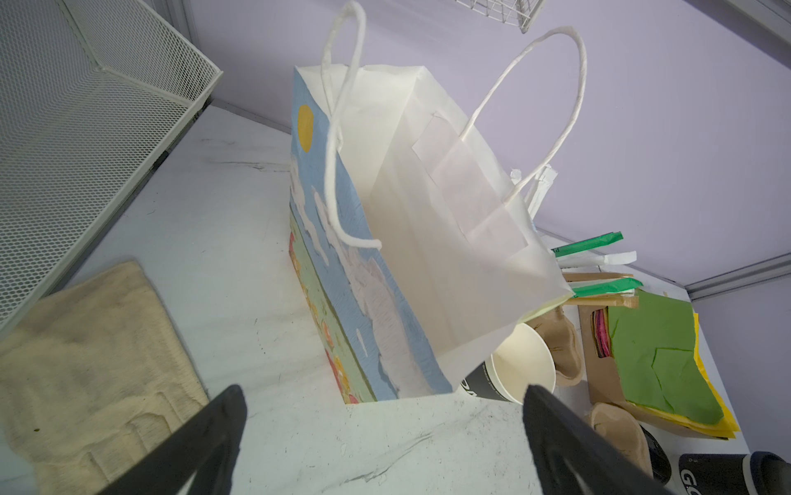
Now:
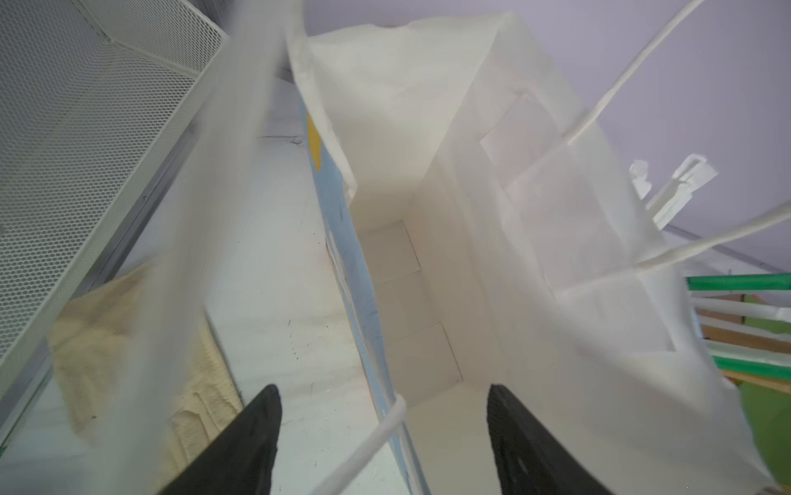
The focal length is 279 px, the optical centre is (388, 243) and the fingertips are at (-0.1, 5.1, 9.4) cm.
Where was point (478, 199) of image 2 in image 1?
[414, 189]
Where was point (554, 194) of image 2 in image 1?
[459, 172]
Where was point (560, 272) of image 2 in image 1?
[467, 221]
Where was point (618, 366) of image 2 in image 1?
[505, 269]
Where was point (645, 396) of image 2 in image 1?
[519, 280]
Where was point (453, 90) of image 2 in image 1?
[392, 114]
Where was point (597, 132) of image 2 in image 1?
[476, 131]
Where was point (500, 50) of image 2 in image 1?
[419, 90]
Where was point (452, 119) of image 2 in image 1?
[392, 136]
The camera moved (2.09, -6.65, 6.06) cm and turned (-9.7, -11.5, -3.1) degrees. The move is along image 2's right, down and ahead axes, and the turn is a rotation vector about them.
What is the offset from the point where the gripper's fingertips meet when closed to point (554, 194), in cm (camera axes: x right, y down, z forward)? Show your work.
Match in image 1: (459, 172)
Lens distortion: small
With the camera's turn undone = (459, 172) rotated by (9.7, 11.5, 3.1) degrees = (535, 117)
Parallax in y = 117 - 194 = -77 px
Pixels from centre = 117 - 243 = -126 px
Depth = (focal length × move down - pixels from centre × move ahead) / parallax = (279 × (-6.65) - (-126) × 6.06) / (-77) = (-1855.35 - (-763.56)) / (-77) = -1091.79 / (-77) = 14.2 cm
Right of the camera ≈ 8.5 cm
Down from the camera ≈ -2.3 cm
From the fingertips = (right, down, depth) - fingertips = (8.5, -2.3, 14.2) - (-0.1, 5.1, 9.4) = (8.6, -7.4, 4.8) cm
Between the fingers? no
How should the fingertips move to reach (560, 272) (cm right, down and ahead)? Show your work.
Match in image 1: (467, 221)
Lens distortion: small
With the camera's turn undone = (467, 221) rotated by (9.7, 11.5, 3.1) degrees = (538, 175)
Parallax in y = 175 - 272 = -97 px
Pixels from centre = 175 - 243 = -68 px
Depth = (focal length × move down - pixels from centre × move ahead) / parallax = (279 × (-6.65) - (-68) × 6.06) / (-97) = (-1855.35 - (-412.08)) / (-97) = -1443.27 / (-97) = 14.9 cm
Right of the camera = (x - centre x) × depth / focal length = (560 - 388) × 14.9 / 279 = 9.2 cm
Down from the camera = (y - centre y) × depth / focal length = (272 - 243) × 14.9 / 279 = 1.5 cm
From the fingertips = (right, down, depth) - fingertips = (9.2, 1.5, 14.9) - (-0.1, 5.1, 9.4) = (9.3, -3.6, 5.5) cm
Between the fingers? no
